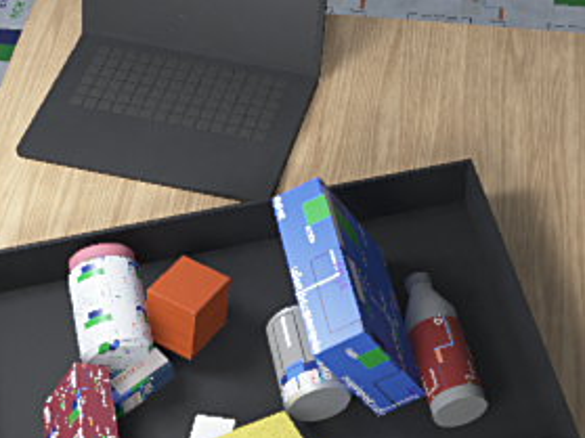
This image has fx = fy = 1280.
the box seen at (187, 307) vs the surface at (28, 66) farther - the surface at (28, 66)
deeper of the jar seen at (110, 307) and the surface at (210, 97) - the surface at (210, 97)
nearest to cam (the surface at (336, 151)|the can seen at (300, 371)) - the can seen at (300, 371)
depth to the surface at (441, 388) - 1.4 m
